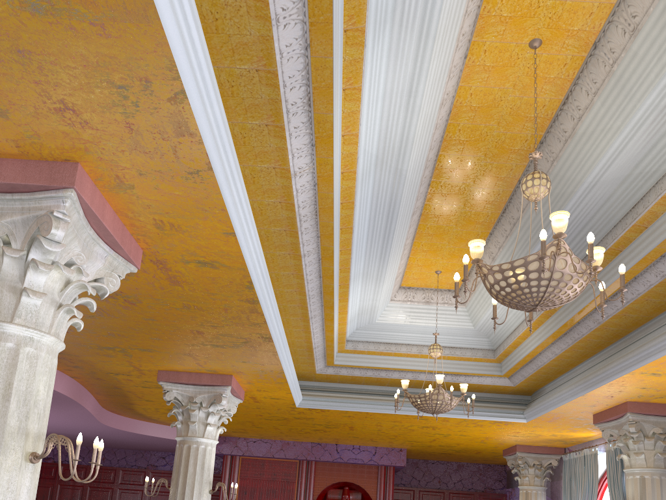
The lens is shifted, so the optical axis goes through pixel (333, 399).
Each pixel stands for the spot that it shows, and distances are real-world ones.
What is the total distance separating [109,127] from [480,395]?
8393 mm

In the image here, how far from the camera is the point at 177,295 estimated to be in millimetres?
4948

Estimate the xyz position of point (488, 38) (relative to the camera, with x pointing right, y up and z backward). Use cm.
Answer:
(115, 266, -410)

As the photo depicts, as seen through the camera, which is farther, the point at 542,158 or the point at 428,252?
the point at 428,252

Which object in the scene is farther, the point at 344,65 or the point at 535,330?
the point at 535,330

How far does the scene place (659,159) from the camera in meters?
4.38

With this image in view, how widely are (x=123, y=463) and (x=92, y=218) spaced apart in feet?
47.0

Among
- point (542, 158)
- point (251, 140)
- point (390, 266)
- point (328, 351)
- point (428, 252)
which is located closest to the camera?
point (251, 140)

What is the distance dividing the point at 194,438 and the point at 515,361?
4921mm

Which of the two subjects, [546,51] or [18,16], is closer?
[18,16]

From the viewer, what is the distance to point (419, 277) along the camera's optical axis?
8.19 metres

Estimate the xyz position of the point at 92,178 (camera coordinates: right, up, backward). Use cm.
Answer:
(-139, 128, -322)

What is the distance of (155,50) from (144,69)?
0.45 feet

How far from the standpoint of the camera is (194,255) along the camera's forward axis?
13.5 feet

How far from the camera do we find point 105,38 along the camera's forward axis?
7.35 ft

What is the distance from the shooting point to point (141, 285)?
477 cm

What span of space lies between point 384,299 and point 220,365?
8.53ft

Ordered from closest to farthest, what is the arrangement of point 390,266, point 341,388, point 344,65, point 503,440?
point 344,65
point 390,266
point 341,388
point 503,440

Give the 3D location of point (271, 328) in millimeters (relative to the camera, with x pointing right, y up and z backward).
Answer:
(-629, 730, -5700)

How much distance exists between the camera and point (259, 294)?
4.82 meters

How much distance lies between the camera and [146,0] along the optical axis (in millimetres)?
2058

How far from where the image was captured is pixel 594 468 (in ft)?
34.9

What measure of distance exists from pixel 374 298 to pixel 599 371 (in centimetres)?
305
